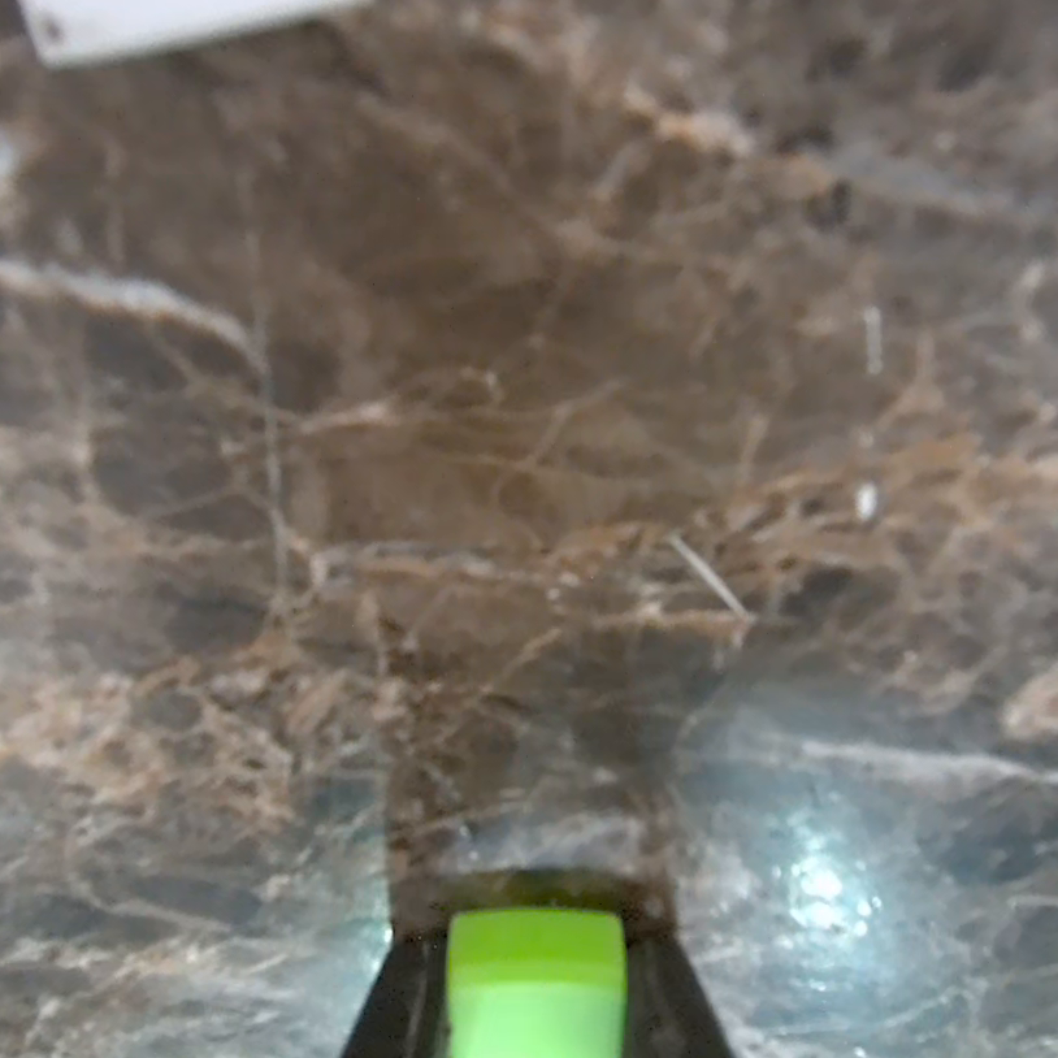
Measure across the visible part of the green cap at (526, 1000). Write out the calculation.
Physical size ≈ 1.7 cm
Edges: (447, 1000), (624, 1001)
Size in pixels = √((624 − 447)² + (1001 − 1000)²) = 177 px
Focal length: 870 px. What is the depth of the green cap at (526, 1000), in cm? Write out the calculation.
Depth = focal length × physical size ÷ size in pixels = 870 × 1.7 ÷ 177 = 8.4 cm
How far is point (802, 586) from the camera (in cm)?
7.3
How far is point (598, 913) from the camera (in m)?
0.091
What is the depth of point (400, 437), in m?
0.067
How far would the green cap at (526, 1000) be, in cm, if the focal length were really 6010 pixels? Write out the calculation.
Depth = focal length × physical size ÷ size in pixels = 6010 × 1.7 ÷ 177 = 57.7 cm
